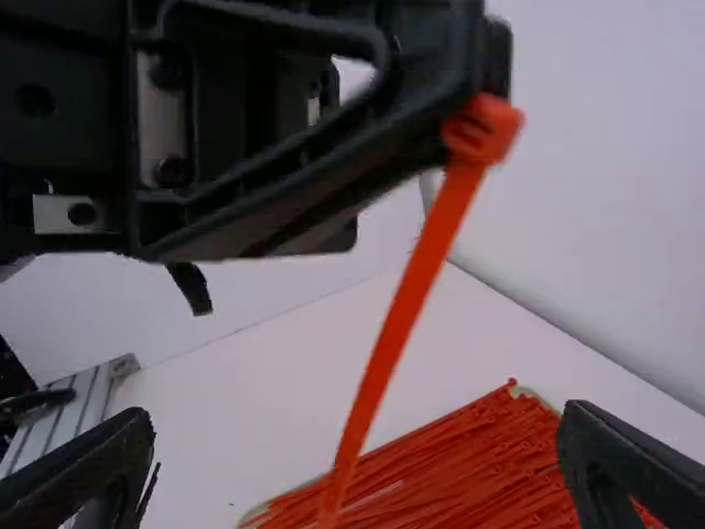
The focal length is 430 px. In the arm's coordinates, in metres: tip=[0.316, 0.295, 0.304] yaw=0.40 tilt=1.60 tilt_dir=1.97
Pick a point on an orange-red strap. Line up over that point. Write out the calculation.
Orange-red strap: pixel (478, 135)
Going straight down, the gripper lands at: (357, 428)
Error right in the picture ≈ 0.031 m
Error up in the picture ≈ -0.010 m (as if seen from straight overhead; perspective puts the point's pixel above the landing spot)
Picture right, in the arm's axes = (cos(yaw), sin(yaw)) = (cos(0.40), sin(0.40)) = (0.921, 0.389)
Picture up, in the arm's axes = (-sin(yaw), cos(yaw)) = (-0.389, 0.921)
Move = error right × picture right + error up × picture up = 0.031 × (0.921, 0.389) + (-0.010) × (-0.389, 0.921) = (0.032, 0.003) m
New position = tip + move = (0.316, 0.295) + (0.032, 0.003) = (0.348, 0.298) m
Length of the move = √(0.032² + 0.003²) = 0.032 m
Lined up already (within 0.02 m)? 0.032 ≥ 0.02, so no
